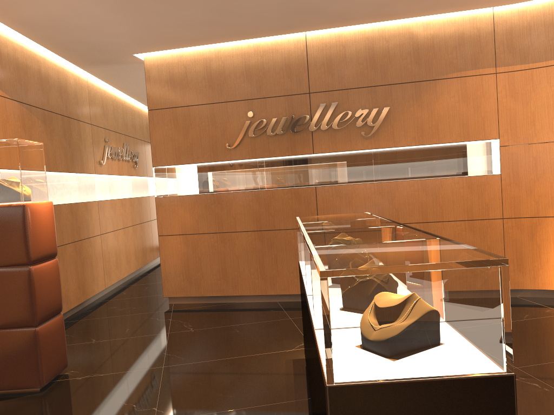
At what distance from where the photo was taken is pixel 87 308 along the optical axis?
6.55 metres

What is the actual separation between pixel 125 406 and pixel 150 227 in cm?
682

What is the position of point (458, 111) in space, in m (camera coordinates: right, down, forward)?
(2.11, -1.11, 5.57)

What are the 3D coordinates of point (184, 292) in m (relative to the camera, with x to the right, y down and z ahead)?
(-1.22, 1.13, 6.37)

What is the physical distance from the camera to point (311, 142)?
19.4 ft

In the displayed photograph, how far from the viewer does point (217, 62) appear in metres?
6.09

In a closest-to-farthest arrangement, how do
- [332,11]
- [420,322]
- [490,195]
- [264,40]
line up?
[420,322] < [332,11] < [490,195] < [264,40]

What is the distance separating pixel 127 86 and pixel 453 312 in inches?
297

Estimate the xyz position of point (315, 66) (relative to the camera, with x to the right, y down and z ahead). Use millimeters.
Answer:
(465, -1726, 5854)

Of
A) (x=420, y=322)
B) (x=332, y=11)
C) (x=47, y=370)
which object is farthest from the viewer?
(x=332, y=11)

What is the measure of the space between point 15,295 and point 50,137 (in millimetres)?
2743

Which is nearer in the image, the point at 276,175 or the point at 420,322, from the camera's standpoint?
the point at 420,322

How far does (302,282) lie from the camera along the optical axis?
3332mm

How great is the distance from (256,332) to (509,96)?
3.85 m

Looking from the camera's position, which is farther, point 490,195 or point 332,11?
point 490,195

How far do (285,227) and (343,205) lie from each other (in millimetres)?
768

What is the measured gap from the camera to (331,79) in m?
5.83

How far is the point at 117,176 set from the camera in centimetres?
818

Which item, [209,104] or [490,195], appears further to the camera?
[209,104]

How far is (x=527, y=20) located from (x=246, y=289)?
4.55 metres

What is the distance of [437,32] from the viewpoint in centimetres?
556

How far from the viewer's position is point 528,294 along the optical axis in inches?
219

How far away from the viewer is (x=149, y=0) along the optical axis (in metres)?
4.49
